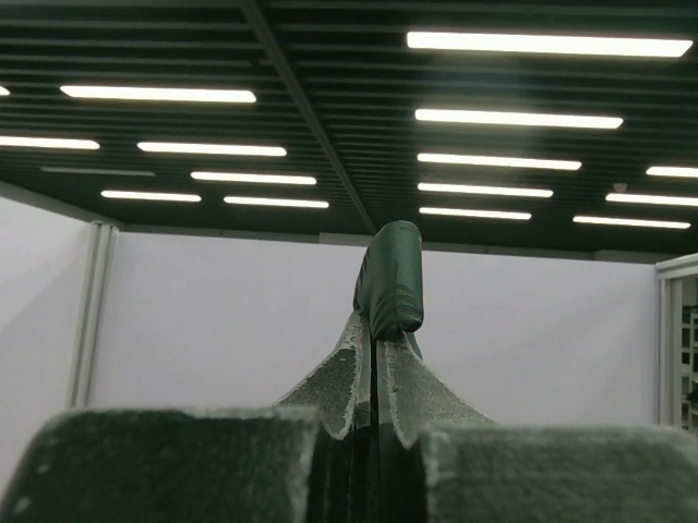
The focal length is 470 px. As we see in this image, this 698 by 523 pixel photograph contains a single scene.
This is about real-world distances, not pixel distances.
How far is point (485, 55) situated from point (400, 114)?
0.637m

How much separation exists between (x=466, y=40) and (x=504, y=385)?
157.4 cm

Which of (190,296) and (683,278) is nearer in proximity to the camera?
(683,278)

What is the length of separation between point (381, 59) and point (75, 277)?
1625 millimetres

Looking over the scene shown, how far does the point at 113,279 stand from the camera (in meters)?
0.965

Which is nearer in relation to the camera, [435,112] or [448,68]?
[448,68]

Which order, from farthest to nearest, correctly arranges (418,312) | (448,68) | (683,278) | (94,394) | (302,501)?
(448,68) → (94,394) → (683,278) → (418,312) → (302,501)

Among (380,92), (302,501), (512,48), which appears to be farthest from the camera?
(380,92)

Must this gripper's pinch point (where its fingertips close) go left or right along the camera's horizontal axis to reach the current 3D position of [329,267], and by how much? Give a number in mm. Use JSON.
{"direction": "left", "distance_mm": 43}

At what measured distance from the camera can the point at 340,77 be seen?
2.259 metres

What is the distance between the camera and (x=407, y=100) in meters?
2.374

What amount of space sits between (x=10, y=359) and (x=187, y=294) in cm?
29.1

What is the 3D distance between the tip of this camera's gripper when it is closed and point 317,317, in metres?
0.738

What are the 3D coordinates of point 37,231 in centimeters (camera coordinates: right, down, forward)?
(-54.7, -5.3, 86.0)

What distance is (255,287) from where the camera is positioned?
91.0 cm

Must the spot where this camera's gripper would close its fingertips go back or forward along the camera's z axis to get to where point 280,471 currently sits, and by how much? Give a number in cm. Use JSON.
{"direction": "back", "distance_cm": 11.7}

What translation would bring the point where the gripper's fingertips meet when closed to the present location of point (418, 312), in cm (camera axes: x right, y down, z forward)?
(1.0, -0.6, -2.9)

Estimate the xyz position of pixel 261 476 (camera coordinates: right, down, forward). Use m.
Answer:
(-0.006, 0.015, 0.032)

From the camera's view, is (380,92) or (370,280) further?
(380,92)

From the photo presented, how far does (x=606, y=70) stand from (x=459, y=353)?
1.744 metres

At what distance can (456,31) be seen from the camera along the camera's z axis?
1.861m

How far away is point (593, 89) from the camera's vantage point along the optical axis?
2089mm

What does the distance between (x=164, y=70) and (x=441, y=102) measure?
1.386m

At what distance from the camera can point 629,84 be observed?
2.021 m

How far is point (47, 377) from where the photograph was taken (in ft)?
2.838

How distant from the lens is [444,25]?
6.163 ft

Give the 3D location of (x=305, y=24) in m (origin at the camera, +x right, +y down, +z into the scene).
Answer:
(-0.178, -0.996, 1.993)
